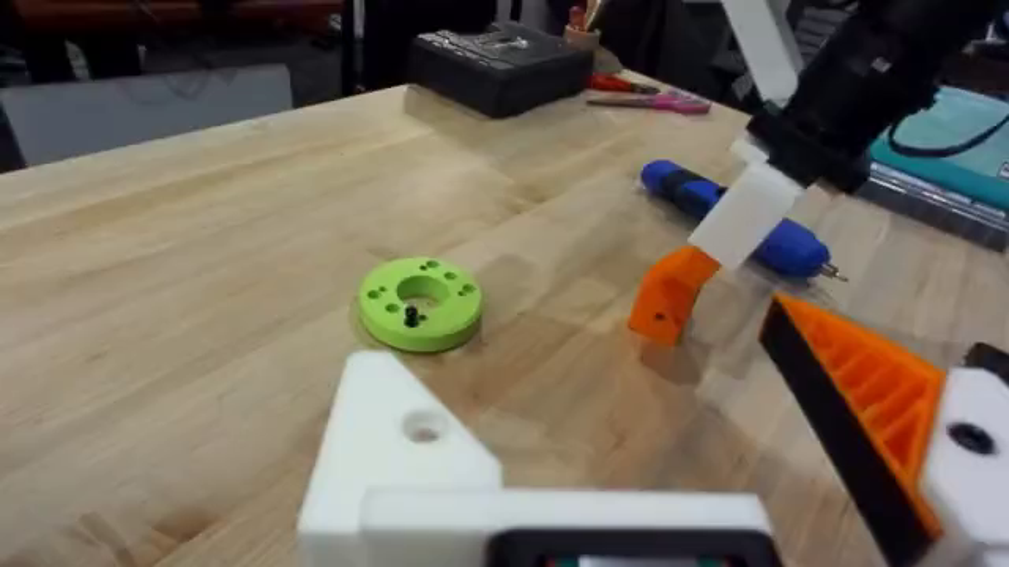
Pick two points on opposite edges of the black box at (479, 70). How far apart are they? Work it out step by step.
Actual span ≈ 26.3 cm
Endpoints: (410, 70), (590, 70)
Apparent span = 590 − 410 = 180 px
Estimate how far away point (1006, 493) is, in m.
0.103
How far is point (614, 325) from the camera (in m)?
0.446
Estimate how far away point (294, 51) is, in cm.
341.4
